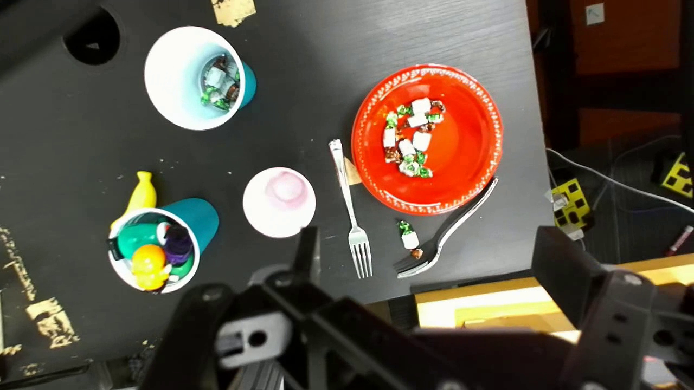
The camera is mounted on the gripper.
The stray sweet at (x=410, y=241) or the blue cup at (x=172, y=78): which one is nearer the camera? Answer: the blue cup
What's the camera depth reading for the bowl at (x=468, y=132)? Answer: 49.7cm
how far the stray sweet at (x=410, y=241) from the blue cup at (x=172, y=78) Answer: 35.1cm
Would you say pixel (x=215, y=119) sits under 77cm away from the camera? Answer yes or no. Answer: yes
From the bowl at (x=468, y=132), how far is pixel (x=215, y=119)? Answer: 29.9cm
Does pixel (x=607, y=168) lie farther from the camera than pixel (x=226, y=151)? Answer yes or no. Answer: yes
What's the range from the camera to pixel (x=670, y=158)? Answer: 126.0cm
